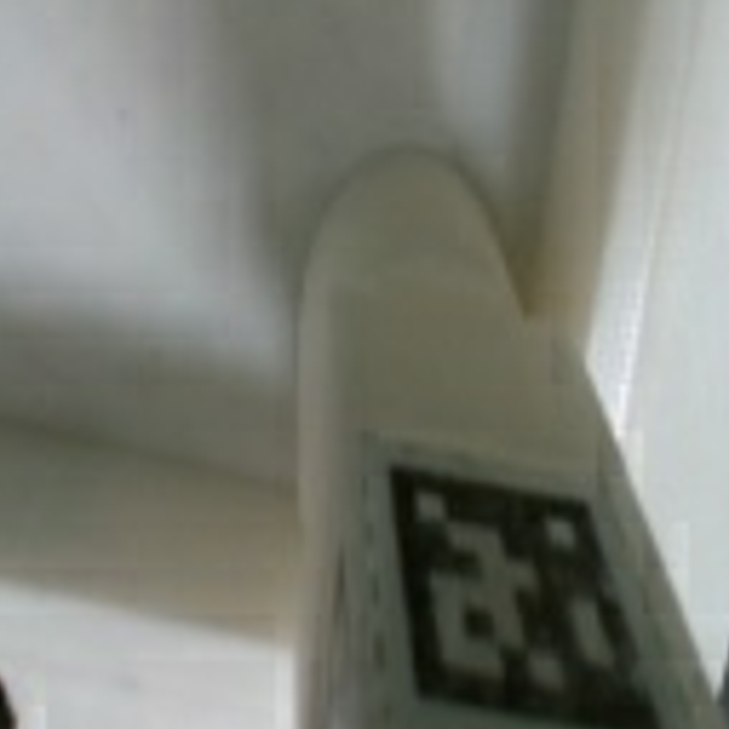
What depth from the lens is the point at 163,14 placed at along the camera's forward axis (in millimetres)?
127

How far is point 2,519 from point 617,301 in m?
0.089

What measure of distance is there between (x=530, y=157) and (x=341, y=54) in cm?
3.0

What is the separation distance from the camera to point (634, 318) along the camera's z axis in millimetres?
119

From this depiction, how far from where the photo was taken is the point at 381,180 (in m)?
0.131

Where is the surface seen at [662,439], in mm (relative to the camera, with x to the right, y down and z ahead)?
(40, 5, 123)

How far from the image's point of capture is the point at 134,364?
0.139 m

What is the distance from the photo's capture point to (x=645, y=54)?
0.365 feet

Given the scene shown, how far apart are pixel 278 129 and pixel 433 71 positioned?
0.076 ft

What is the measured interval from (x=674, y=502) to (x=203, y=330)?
6.9cm

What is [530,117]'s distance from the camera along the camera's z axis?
13.5cm

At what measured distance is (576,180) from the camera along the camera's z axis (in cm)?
12.6

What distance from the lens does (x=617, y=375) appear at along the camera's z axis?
0.395 feet

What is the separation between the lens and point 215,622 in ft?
0.435

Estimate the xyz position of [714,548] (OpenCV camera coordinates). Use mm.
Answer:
(48, 14, 127)

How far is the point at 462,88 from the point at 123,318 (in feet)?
0.179

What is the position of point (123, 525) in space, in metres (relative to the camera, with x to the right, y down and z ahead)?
(-0.036, 0.014, 0.137)
